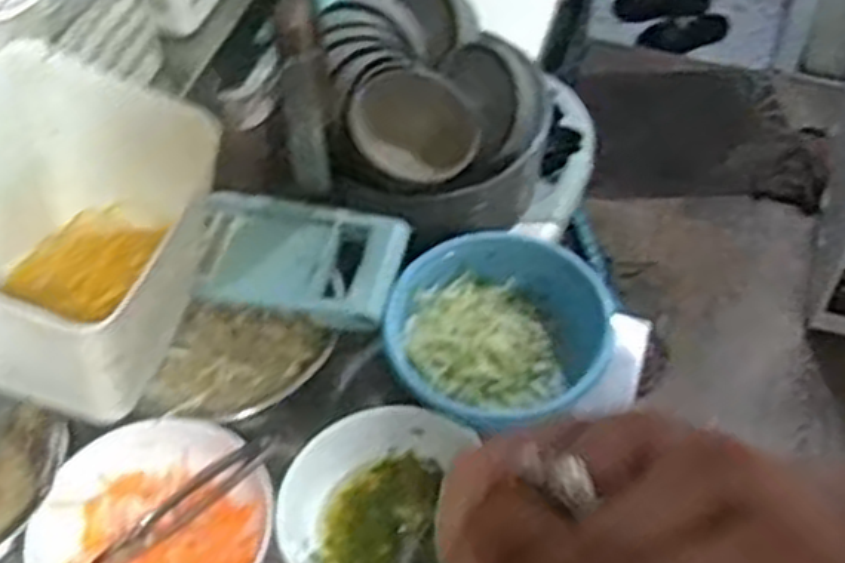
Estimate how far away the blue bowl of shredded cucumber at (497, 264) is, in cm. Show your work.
Edge pixels: (381, 331), (612, 331)
Actual span ~ 20.8 cm
Apparent span = 612 - 381 = 231 px
Focal length ~ 1030 px
Depth = focal length * actual span / apparent span = 1030 * 20.8 / 231 = 92.7 cm
